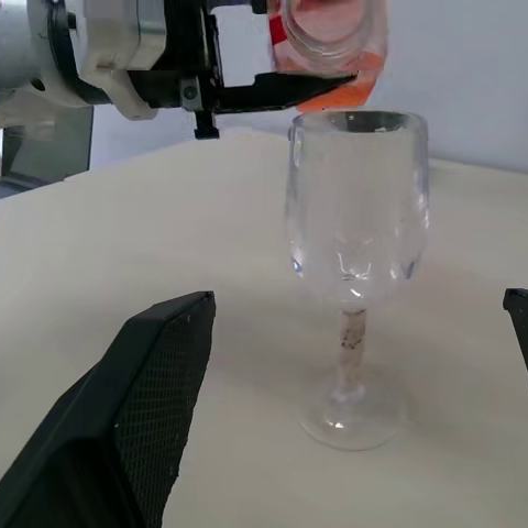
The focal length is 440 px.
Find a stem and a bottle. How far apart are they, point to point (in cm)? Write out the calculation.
Stem: at (355, 319), depth ≈ 21.9 cm
Bottle: at (320, 37), depth ≈ 19.3 cm
Gap across the image ≈ 13.0 cm
Depth gap = 21.9 - 19.3 = 2.6 cm
Distance = √(gap across the image² + depth gap²) = √(13.0² + 2.6²) = 13.3 cm
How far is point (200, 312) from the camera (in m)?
0.094
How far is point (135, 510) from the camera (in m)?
0.062
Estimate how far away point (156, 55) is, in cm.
17.4
